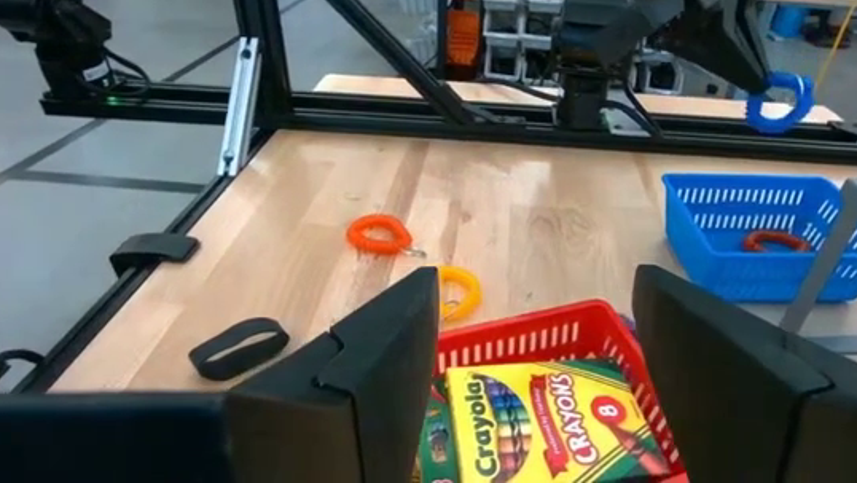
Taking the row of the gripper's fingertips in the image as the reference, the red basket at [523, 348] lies below it.
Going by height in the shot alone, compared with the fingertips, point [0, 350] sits lower.
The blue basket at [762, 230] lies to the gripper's right.
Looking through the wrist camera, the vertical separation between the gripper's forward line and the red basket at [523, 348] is 13.4 centimeters down.
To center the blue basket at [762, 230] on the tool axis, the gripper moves 24.0 centimeters right and 13.6 centimeters down.
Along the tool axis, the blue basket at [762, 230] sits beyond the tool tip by 33.1 centimeters.
